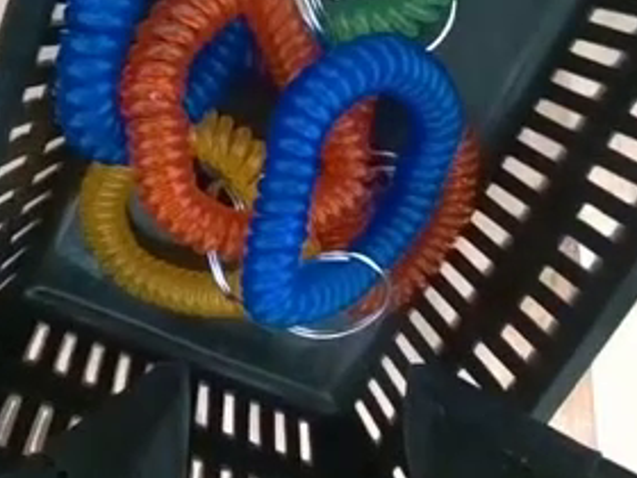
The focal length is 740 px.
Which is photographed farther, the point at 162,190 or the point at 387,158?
the point at 387,158

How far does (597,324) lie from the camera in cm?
13.5

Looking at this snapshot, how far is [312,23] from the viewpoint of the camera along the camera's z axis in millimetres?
130

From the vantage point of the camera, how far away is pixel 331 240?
0.147 meters

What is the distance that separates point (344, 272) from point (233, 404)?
0.056 m

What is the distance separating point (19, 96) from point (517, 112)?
107 millimetres

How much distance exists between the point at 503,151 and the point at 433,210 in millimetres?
31

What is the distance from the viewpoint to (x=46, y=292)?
0.171 m

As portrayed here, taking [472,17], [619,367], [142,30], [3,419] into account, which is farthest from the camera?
[619,367]

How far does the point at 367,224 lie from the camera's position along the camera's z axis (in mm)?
150

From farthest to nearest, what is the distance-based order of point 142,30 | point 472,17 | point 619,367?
1. point 619,367
2. point 472,17
3. point 142,30

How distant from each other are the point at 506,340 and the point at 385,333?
41 mm

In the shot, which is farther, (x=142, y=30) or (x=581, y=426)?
(x=581, y=426)

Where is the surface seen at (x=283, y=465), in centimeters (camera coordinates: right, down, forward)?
(-0.8, 5.3, 17.0)

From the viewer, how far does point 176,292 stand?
169 mm

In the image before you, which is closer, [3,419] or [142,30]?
[142,30]

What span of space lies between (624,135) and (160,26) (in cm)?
8.7

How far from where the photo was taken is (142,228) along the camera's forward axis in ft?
0.553

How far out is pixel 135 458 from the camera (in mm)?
71

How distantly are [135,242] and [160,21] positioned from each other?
0.063 metres

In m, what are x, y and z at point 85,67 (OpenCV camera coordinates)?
(-0.036, -0.027, 0.113)

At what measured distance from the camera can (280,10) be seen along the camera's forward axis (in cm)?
12.5

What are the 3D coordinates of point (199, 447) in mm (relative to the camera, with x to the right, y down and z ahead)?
(-27, 46, 161)
